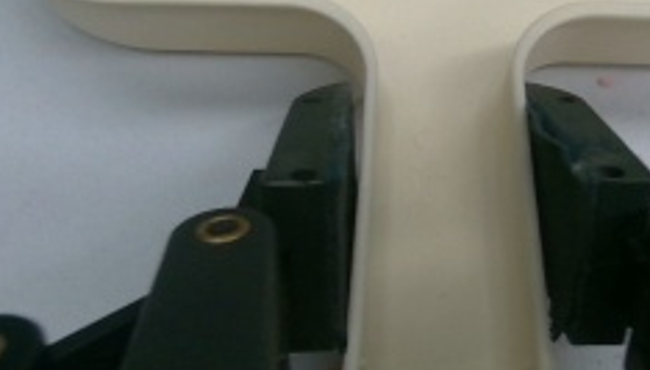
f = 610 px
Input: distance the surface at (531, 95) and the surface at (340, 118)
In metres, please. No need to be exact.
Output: Best guess: 0.03 metres.
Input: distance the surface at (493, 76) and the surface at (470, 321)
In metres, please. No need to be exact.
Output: Best guess: 0.04 metres.
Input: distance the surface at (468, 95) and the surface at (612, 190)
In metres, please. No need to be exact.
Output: Best guess: 0.04 metres.
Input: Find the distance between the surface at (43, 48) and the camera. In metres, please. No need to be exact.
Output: About 0.12 metres from the camera.
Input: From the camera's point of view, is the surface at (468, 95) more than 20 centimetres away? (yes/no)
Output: no
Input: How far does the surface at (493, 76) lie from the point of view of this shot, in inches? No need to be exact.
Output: About 4 inches.
